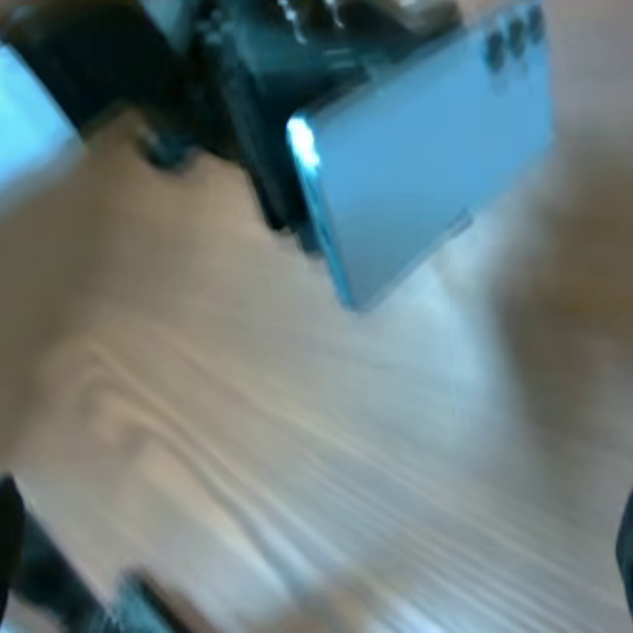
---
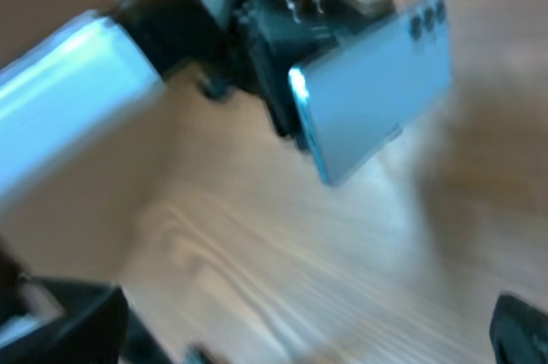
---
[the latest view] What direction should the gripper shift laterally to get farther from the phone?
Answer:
Left
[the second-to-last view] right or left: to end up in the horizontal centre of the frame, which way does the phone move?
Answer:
Left
